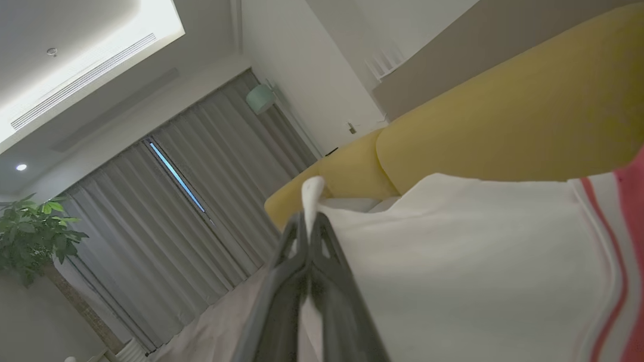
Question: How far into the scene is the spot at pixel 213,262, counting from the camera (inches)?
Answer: 132.1in

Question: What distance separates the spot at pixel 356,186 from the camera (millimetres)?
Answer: 2078mm

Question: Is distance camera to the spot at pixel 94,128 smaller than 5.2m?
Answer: yes

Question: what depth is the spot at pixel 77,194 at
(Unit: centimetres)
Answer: 303.8cm

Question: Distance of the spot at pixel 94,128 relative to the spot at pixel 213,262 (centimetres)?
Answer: 194.5cm

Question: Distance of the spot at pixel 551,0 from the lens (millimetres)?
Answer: 824mm

